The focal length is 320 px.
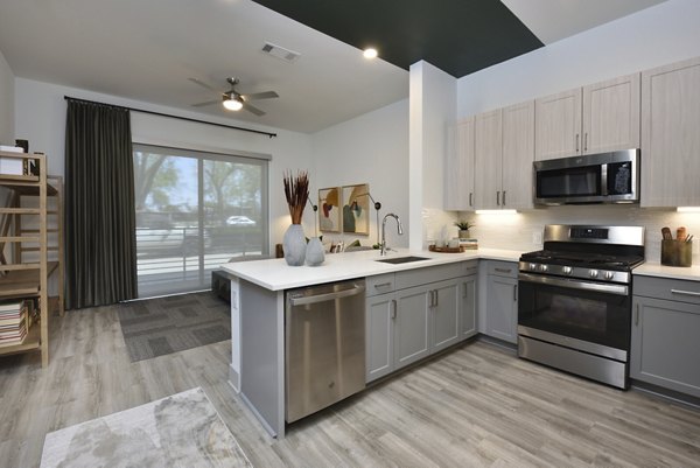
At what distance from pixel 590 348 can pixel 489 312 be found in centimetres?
84

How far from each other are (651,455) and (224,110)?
233 inches

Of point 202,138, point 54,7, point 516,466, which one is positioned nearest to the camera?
point 516,466

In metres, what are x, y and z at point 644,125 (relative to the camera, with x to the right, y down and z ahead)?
(2.18, -0.80, 2.37)

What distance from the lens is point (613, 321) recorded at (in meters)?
2.32

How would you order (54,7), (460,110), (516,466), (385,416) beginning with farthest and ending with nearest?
(460,110)
(54,7)
(385,416)
(516,466)

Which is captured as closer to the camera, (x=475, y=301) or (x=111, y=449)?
(x=111, y=449)

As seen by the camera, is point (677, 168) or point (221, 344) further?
point (221, 344)

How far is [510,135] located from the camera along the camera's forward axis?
3.10 m

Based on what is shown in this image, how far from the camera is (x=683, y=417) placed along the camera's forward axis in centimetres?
201

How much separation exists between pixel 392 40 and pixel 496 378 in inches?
121

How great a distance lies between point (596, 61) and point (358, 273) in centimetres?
292

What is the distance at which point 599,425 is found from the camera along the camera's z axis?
6.33ft

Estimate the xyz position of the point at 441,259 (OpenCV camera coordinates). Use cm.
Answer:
(78, 22, 274)

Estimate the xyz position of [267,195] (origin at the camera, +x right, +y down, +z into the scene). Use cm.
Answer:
(-159, -74, 617)

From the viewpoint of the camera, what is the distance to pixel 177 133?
5.04 meters

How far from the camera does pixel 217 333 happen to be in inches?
136

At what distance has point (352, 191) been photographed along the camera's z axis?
5590 millimetres

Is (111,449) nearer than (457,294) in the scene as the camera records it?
Yes

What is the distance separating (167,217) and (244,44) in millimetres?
3058

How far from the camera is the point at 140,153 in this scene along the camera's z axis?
4.78 meters

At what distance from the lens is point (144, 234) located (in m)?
4.83

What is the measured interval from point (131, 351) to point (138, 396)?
91 centimetres
